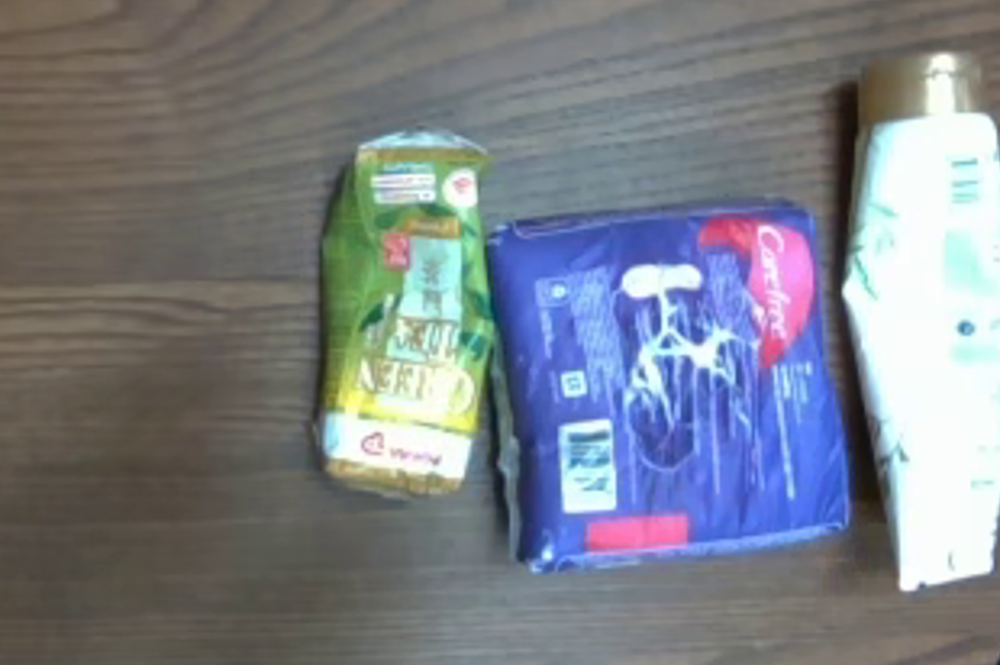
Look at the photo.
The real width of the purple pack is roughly 4.7in.
